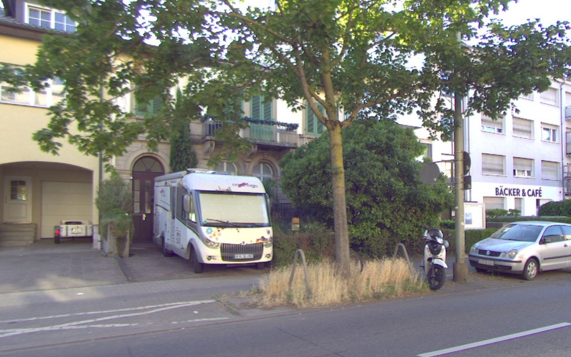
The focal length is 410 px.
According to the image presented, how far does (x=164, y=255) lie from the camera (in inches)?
534

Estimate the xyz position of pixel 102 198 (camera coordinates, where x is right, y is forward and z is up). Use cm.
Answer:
(-641, 1486, -69)

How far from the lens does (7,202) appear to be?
19.8 m

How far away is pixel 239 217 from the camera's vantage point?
11533 mm

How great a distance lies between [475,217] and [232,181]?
1099cm

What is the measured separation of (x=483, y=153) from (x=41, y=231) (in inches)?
1047

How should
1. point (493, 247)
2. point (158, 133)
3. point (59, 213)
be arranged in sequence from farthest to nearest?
point (59, 213) → point (493, 247) → point (158, 133)

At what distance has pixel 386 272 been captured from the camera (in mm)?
8830

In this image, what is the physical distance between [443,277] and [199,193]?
6.71 meters

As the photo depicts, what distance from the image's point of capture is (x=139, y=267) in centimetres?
1142

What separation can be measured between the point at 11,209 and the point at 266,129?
12342 millimetres

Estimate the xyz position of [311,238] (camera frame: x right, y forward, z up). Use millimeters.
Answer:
(794, 12254, -1727)

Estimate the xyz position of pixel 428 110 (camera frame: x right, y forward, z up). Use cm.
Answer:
(352, 991, 159)

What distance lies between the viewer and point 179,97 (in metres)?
7.78

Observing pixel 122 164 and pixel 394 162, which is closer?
pixel 394 162

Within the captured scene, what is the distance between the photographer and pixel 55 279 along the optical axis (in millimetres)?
9558

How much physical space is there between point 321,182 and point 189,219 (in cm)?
433

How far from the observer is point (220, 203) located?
37.8 feet

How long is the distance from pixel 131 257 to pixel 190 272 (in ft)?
10.9

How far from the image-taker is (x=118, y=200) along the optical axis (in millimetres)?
15164

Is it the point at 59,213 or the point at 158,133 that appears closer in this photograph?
the point at 158,133

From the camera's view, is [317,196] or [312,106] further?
[317,196]

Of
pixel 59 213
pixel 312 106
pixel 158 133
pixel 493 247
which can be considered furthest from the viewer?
pixel 59 213
